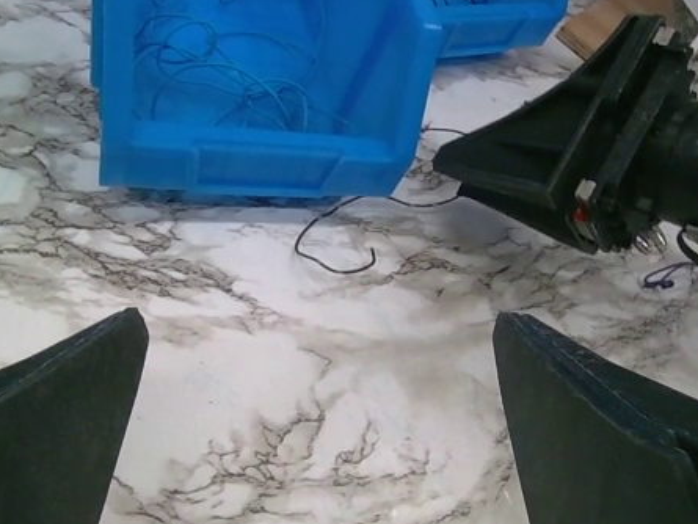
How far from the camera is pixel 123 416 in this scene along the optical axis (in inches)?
5.26

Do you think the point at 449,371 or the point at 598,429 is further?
the point at 449,371

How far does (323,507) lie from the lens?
267 millimetres

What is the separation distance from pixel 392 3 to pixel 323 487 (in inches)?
9.35

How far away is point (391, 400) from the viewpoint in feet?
1.002

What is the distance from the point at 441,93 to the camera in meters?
0.450

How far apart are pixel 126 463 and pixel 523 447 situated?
7.07 inches

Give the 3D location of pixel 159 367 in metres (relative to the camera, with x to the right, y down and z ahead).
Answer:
(-0.085, 0.047, 0.274)

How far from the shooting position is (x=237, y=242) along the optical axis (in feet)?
1.057

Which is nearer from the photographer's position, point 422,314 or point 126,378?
point 126,378

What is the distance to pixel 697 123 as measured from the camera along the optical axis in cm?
27.3

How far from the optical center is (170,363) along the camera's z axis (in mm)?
277

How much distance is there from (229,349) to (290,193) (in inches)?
3.43

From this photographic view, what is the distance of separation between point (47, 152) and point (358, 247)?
0.557 ft

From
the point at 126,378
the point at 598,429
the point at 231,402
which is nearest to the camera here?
the point at 598,429

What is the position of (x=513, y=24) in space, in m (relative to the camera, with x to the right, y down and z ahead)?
(0.119, -0.172, 0.441)

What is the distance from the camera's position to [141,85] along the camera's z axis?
347mm

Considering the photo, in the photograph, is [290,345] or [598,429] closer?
[598,429]

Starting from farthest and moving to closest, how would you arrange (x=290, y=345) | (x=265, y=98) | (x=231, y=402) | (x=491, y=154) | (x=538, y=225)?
(x=265, y=98) → (x=538, y=225) → (x=491, y=154) → (x=290, y=345) → (x=231, y=402)

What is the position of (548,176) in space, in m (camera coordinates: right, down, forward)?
(0.097, -0.042, 0.299)

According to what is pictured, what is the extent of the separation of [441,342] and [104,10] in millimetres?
226

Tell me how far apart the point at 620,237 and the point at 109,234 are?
25.8 cm

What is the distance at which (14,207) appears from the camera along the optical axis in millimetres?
289
